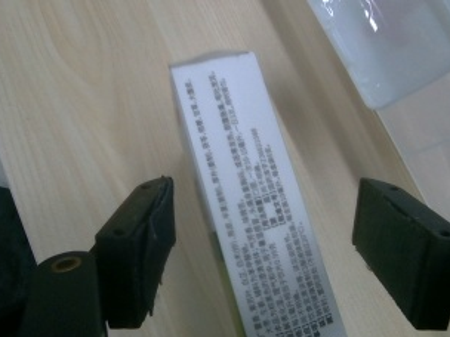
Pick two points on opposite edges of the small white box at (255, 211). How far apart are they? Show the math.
True span ~ 2.7 cm
Endpoints: (213, 225), (302, 197)
Apparent span = sqrt((302 - 213)**2 + (225 - 197)**2) = 93 px
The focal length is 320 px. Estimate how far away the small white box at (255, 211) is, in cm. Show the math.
Distance = focal length * true span / apparent span = 320 * 2.7 / 93 = 9.3 cm
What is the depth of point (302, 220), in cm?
9.2
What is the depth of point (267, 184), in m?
0.093
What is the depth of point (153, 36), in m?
0.195
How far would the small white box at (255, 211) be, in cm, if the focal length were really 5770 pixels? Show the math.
Distance = focal length * true span / apparent span = 5770 * 2.7 / 93 = 167.5 cm
